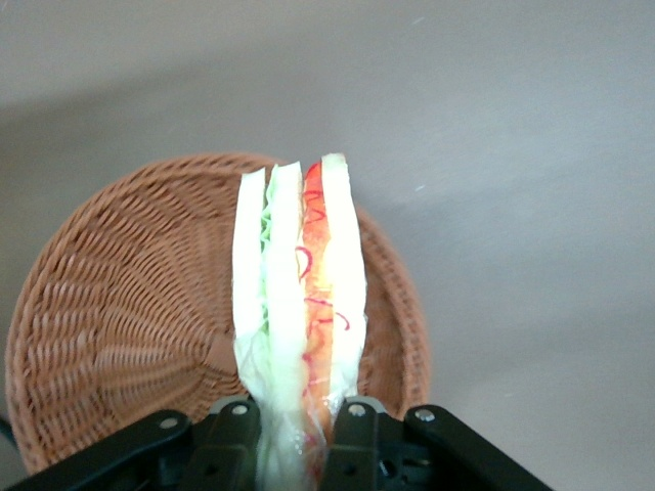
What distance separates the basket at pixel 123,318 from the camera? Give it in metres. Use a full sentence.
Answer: The range from the camera to the basket at pixel 123,318 is 0.313 metres.
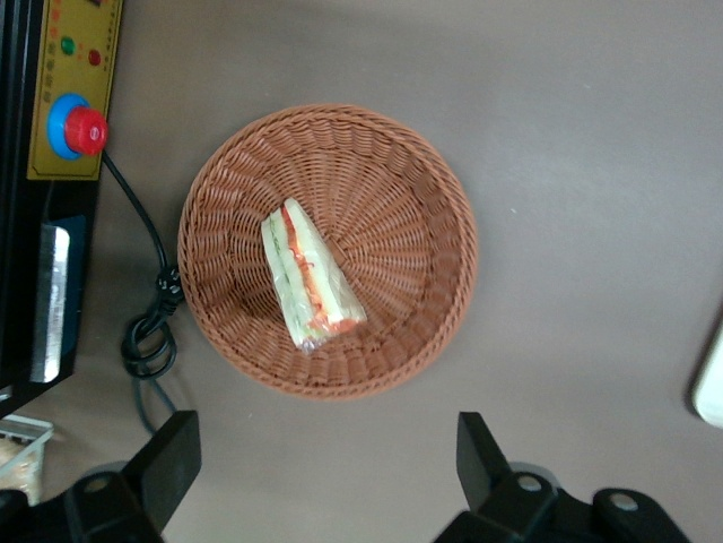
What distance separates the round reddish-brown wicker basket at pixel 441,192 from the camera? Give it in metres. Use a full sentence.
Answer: The range from the camera to the round reddish-brown wicker basket at pixel 441,192 is 0.415 metres.
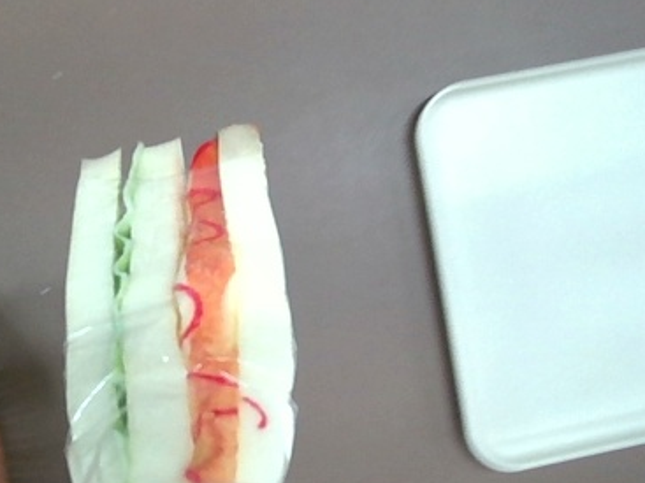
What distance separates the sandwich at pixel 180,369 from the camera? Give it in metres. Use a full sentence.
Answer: The range from the camera to the sandwich at pixel 180,369 is 0.135 metres.
